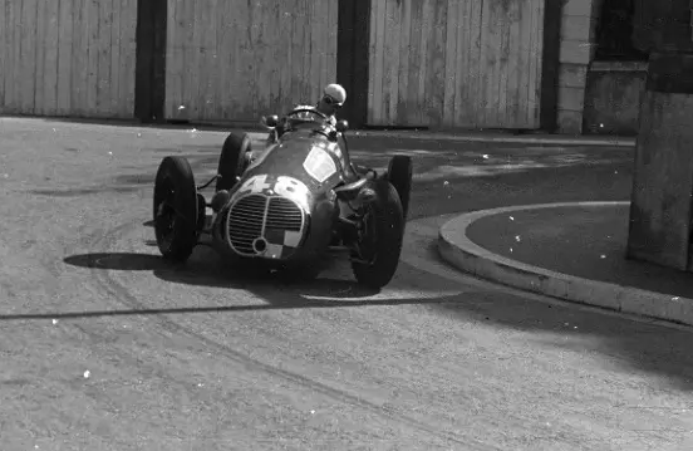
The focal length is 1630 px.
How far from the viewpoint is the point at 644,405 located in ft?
25.5

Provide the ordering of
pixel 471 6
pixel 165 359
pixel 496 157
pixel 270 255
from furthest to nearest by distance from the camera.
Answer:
pixel 471 6, pixel 496 157, pixel 270 255, pixel 165 359

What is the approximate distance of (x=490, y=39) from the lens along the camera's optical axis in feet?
72.7

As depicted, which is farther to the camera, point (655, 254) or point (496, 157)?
point (496, 157)

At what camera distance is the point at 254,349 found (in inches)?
326

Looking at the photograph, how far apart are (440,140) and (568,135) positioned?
2.20m

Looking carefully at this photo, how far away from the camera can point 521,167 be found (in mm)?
17867

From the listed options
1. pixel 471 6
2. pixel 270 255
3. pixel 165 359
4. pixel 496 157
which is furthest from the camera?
pixel 471 6

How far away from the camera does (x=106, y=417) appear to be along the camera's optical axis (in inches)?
268

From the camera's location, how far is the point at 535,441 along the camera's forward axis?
6896 mm

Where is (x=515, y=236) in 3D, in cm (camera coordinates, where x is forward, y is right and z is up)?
(1261, 130, -9)

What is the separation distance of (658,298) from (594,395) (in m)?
2.60

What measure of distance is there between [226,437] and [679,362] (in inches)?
129

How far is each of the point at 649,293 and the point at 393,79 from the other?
12138 mm

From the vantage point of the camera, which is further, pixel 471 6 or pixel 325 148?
pixel 471 6

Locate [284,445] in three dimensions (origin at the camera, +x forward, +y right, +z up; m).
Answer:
(6.53, -0.25, -0.88)

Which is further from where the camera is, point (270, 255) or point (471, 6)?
point (471, 6)

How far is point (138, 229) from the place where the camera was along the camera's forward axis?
1214 centimetres

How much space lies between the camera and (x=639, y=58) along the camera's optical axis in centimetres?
2232

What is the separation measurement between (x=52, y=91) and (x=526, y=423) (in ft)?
54.2

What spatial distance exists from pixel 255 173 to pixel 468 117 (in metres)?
12.0

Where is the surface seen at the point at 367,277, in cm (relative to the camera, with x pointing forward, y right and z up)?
(1036, 13, -33)

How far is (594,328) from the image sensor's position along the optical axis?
386 inches
